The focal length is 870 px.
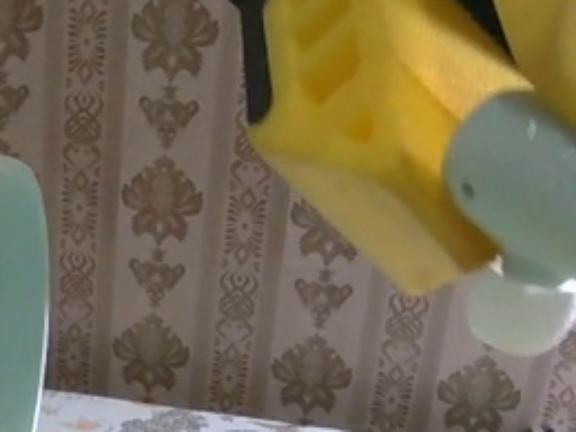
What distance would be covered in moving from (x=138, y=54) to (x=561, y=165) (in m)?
0.642

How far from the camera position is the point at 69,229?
28.63 inches

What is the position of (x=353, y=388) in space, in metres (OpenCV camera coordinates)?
(0.055, 0.148, 0.741)

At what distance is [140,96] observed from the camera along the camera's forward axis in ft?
2.308

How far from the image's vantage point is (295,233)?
0.718 meters

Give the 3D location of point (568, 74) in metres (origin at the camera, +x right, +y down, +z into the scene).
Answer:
(0.025, -0.012, 0.084)

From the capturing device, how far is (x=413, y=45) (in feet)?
0.363

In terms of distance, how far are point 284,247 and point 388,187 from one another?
62.7cm

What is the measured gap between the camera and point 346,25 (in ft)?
0.388

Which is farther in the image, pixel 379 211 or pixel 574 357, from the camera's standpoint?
pixel 574 357

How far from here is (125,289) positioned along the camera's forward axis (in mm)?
734

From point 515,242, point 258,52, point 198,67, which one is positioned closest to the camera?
point 515,242

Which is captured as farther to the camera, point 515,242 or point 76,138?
point 76,138

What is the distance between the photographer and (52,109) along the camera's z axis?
2.326 ft

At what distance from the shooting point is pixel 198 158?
0.710m

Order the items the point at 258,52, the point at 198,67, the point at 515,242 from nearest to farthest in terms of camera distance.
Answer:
1. the point at 515,242
2. the point at 258,52
3. the point at 198,67

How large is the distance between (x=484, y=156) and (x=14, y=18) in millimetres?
673

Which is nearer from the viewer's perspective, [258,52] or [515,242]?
[515,242]

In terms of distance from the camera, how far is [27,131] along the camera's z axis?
713mm

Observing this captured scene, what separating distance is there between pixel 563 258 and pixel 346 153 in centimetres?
2.7

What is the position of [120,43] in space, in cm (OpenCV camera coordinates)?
(-13.4, -13.6, 69.7)

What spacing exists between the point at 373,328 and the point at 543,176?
2.146 ft

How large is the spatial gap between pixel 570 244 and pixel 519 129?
0.012 m
